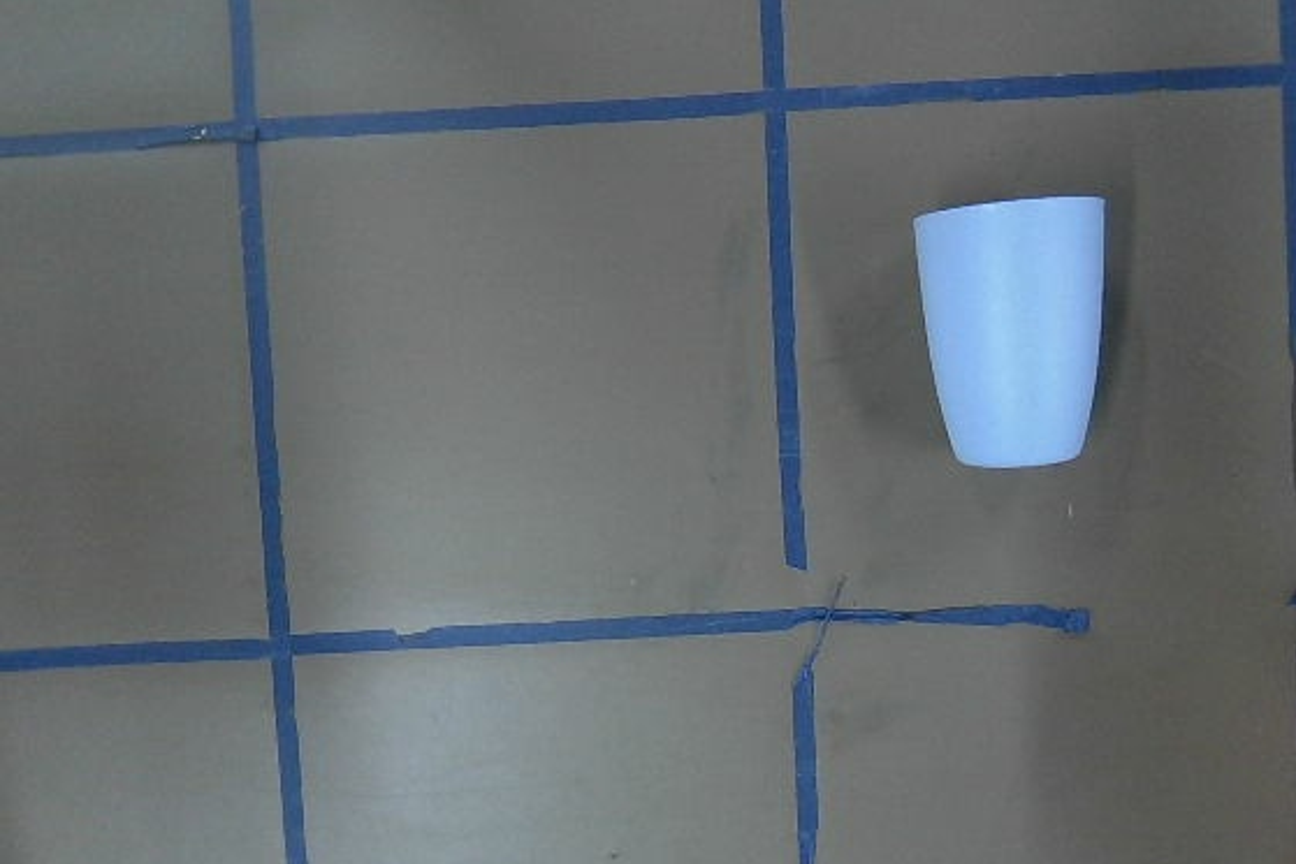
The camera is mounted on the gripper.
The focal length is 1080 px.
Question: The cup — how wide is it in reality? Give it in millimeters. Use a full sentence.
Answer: To grasp the cup, the gripper must open about 70 mm.

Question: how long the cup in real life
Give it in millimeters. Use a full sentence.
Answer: The actual length of the cup is close to 106 mm.

